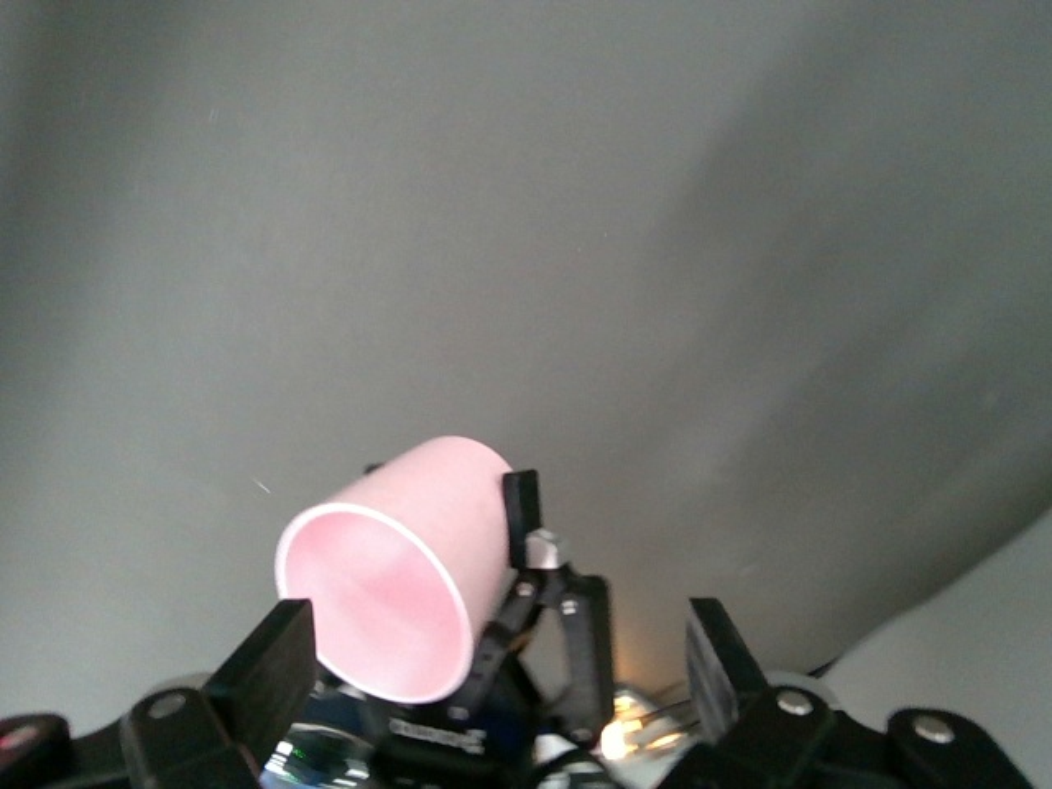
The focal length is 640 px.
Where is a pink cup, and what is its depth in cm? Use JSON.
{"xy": [400, 559], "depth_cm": 25.9}
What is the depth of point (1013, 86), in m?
0.510
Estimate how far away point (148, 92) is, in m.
0.526
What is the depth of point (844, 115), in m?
0.521
